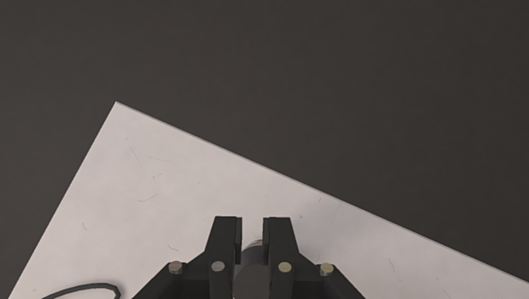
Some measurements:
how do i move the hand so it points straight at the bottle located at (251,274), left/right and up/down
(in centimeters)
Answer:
0.2 cm to the left, 7.3 cm down
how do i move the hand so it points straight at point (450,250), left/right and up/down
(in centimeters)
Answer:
19.0 cm to the right, 14.8 cm down
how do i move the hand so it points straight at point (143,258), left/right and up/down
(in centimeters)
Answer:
11.4 cm to the left, 16.2 cm down
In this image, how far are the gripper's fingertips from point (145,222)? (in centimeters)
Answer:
about 24.0 cm
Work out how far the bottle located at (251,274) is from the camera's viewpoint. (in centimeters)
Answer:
about 22.7 cm
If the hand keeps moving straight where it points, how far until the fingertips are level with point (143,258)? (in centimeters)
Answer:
about 14.0 cm
